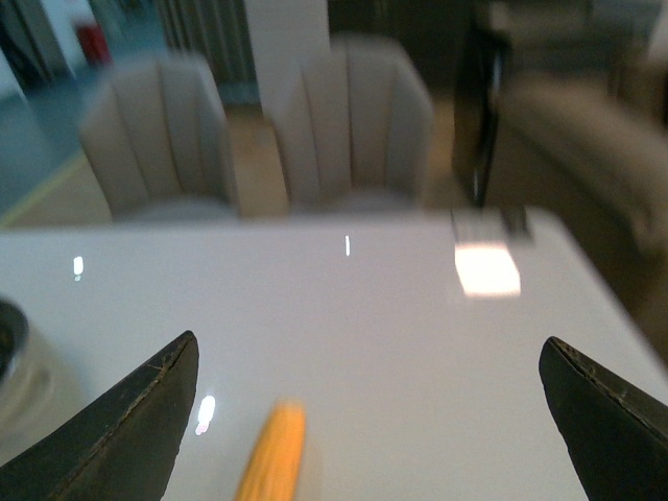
Distance and direction, both horizontal and vertical, from the gripper's aim to the corn? Spell it out.
fifty-five millimetres left / two hundred twenty-six millimetres down
With 60 millimetres more along my pointing direction, would I still be short of the corn?
yes
